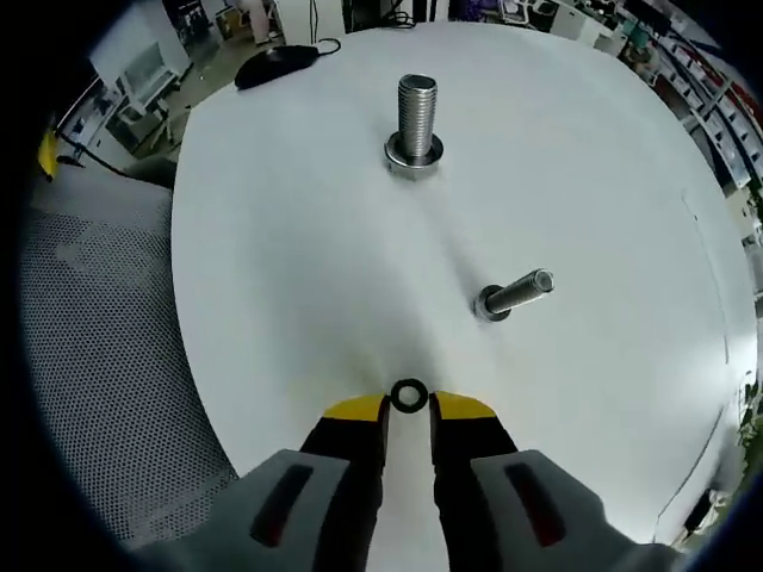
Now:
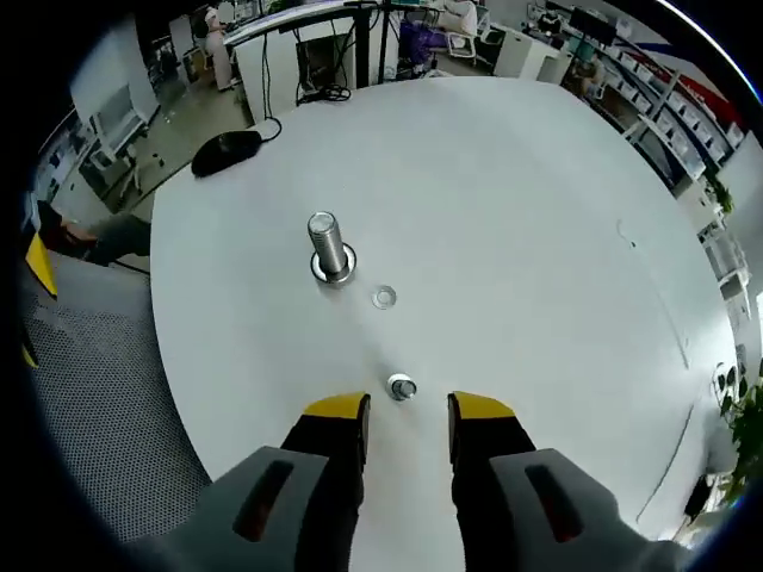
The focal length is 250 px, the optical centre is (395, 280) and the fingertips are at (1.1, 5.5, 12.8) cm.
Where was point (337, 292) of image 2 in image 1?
[414, 184]
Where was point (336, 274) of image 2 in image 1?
[416, 160]
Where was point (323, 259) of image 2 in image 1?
[408, 133]
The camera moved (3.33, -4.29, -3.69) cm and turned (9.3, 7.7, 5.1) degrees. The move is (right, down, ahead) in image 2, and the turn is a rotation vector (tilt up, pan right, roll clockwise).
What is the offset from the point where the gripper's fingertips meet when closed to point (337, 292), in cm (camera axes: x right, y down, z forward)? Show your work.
In image 1: (414, 184)
Lens distortion: small
Without the rotation = (414, 184) rotated by (-9.3, -7.7, -5.1) degrees = (374, 228)
Shift in y = 228 - 292 = -64 px
Pixels from centre = 228 - 280 = -52 px
Depth = (focal length * move down - pixels from centre * move ahead) / shift = (250 * (-4.29) - (-52) * (-3.69)) / (-64) = (-1072.5 - 191.88) / (-64) = -1264.38 / (-64) = 19.8 cm
Right of the camera = (x - centre x) * depth / focal length = (337 - 395) * 19.8 / 250 = -4.6 cm
Down from the camera = (y - centre y) * depth / focal length = (292 - 280) * 19.8 / 250 = 1.0 cm
From the fingertips = (right, down, depth) - fingertips = (-4.6, 1.0, 19.8) - (1.1, 5.5, 12.8) = (-5.7, -4.5, 7.0) cm
Would the fingertips close on that exact spot? no
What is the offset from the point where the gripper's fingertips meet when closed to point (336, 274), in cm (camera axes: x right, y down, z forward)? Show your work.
In image 1: (416, 160)
Lens distortion: too large to triangulate
Depth by eye ≈ 19.0 cm
Right of the camera = (x - centre x) * depth / focal length = (336 - 395) * 19.0 / 250 = -4.5 cm
Down from the camera = (y - centre y) * depth / focal length = (274 - 280) * 19.0 / 250 = -0.5 cm
From the fingertips = (right, down, depth) - fingertips = (-4.5, -0.5, 19.0) - (1.1, 5.5, 12.8) = (-5.6, -6.0, 6.2) cm
Would the fingertips close on that exact spot? no
